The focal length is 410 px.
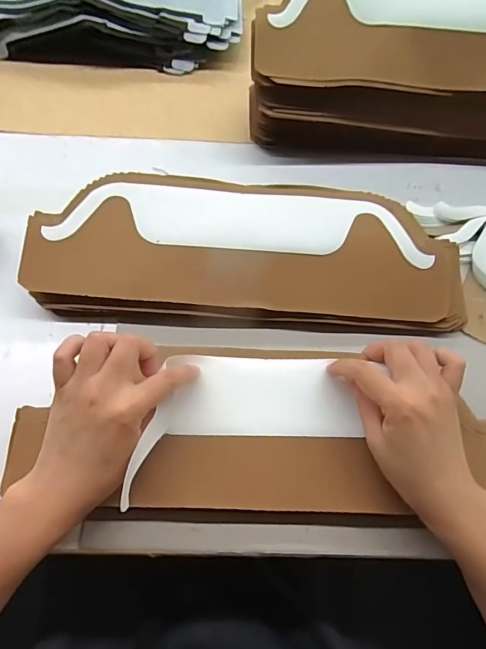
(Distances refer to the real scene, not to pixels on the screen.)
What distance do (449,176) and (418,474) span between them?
0.387 metres

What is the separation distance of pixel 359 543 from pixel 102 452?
21.6 centimetres

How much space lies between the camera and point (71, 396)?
303 mm

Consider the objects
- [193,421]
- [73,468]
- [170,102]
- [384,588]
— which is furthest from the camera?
[170,102]

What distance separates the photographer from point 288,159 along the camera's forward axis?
50.6 centimetres

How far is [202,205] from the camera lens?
1.389ft

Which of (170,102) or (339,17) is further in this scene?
(170,102)

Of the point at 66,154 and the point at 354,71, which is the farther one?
the point at 66,154

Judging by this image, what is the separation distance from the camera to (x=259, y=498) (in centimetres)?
33.3

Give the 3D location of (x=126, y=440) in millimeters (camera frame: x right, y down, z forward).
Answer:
(-84, 83, 298)

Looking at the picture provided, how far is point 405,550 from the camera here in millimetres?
327

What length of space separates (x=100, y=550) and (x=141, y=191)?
1.085 ft

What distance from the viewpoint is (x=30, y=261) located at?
1.304ft

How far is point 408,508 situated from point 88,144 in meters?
0.526

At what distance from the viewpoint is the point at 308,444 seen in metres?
0.345

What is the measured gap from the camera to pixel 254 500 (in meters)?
0.333

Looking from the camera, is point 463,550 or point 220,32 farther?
point 220,32

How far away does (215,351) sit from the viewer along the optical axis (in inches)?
14.97

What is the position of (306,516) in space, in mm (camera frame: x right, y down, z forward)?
(51, 154, 333)

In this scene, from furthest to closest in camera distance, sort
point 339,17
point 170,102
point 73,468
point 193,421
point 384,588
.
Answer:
point 170,102
point 384,588
point 339,17
point 193,421
point 73,468

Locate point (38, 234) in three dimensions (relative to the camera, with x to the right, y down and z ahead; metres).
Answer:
(-0.199, -0.088, 0.402)

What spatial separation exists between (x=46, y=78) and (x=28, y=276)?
322 mm

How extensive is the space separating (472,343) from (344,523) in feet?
0.724
